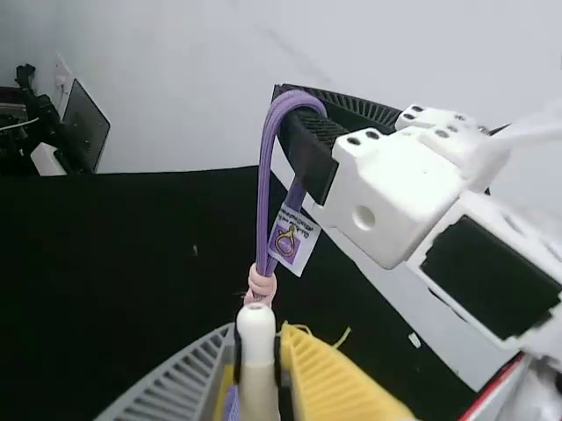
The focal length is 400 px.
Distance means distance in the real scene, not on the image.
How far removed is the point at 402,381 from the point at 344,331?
0.097 m

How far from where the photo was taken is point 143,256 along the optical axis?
52.1 cm

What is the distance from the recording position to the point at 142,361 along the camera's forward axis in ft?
1.393

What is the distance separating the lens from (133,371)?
0.413 metres

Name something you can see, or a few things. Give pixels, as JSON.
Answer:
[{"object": "pen", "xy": [257, 346]}, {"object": "strap", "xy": [263, 189]}]

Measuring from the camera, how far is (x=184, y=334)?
0.467 m

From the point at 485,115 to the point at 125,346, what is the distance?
0.591 m

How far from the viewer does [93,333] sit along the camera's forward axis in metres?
0.425

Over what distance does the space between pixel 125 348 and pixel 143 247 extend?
0.142 m

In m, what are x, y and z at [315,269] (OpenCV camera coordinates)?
(0.056, 0.090, 0.635)

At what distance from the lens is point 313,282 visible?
2.004 feet

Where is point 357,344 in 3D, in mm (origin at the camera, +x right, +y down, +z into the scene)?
(107, 182, 553)

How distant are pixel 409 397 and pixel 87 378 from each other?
1.266 ft

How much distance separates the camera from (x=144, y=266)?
51.1 centimetres

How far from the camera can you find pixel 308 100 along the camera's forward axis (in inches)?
8.53
